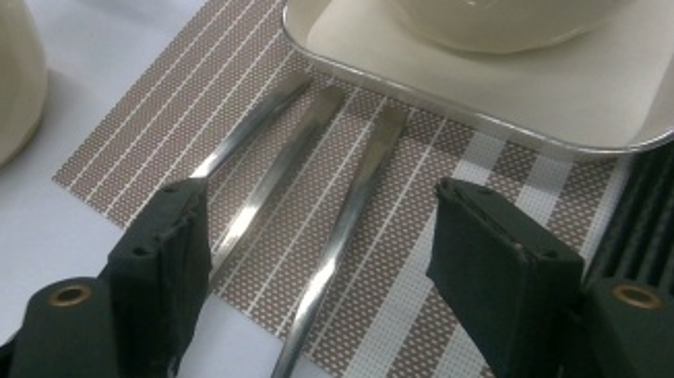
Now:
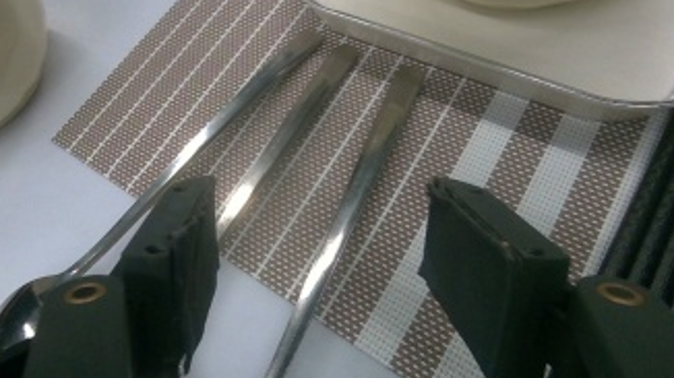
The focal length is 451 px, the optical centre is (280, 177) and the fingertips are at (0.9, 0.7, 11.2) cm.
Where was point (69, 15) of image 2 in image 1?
[68, 54]
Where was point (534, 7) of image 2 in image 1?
[510, 52]
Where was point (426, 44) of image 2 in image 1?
[405, 89]
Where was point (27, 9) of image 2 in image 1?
[29, 54]
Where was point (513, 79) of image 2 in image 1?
[489, 122]
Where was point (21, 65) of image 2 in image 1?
[23, 108]
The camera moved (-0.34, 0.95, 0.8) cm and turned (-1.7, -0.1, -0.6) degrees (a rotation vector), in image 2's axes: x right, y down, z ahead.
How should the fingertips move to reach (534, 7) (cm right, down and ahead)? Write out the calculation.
In image 1: (510, 52)
Lens distortion: small
Corrected for the turn = (510, 52) rotated by (1.7, 0.1, 0.6) degrees = (514, 40)
Parallax in y = 40 − 7 = 33 px
Pixels from centre = 40 − 177 = -137 px
Depth = (focal length × move down − pixels from centre × move ahead) / parallax = (451 × 0.95 − (-137) × 0.8) / 33 = (428.45 − (-109.6)) / 33 = 538.05 / 33 = 16.3 cm
Right of the camera = (x − centre x) × depth / focal length = (534 − 280) × 16.3 / 451 = 9.2 cm
Down from the camera = (y − centre y) × depth / focal length = (7 − 177) × 16.3 / 451 = -6.1 cm
Offset = (right, down, depth) − fingertips = (9.2, -6.1, 16.3) − (0.9, 0.7, 11.2) = (8.3, -6.8, 5.1) cm
Between the fingers? no
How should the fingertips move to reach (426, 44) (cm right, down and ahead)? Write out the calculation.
In image 1: (405, 89)
Lens distortion: small
Corrected for the turn = (405, 89) rotated by (1.7, 0.1, 0.6) degrees = (408, 76)
Parallax in y = 76 − 44 = 32 px
Pixels from centre = 76 − 177 = -101 px
Depth = (focal length × move down − pixels from centre × move ahead) / parallax = (451 × 0.95 − (-101) × 0.8) / 32 = (428.45 − (-80.8)) / 32 = 509.25 / 32 = 15.9 cm
Right of the camera = (x − centre x) × depth / focal length = (426 − 280) × 15.9 / 451 = 5.1 cm
Down from the camera = (y − centre y) × depth / focal length = (44 − 177) × 15.9 / 451 = -4.7 cm
Offset = (right, down, depth) − fingertips = (5.1, -4.7, 15.9) − (0.9, 0.7, 11.2) = (4.2, -5.4, 4.7) cm
Between the fingers? no
